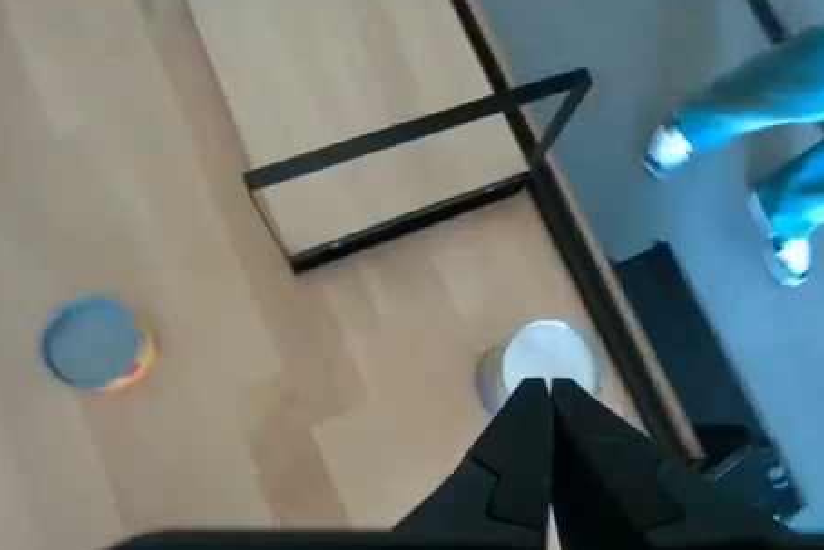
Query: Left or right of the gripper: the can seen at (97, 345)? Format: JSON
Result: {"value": "left"}
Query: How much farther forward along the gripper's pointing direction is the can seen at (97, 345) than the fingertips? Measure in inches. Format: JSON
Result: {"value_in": 10.5}
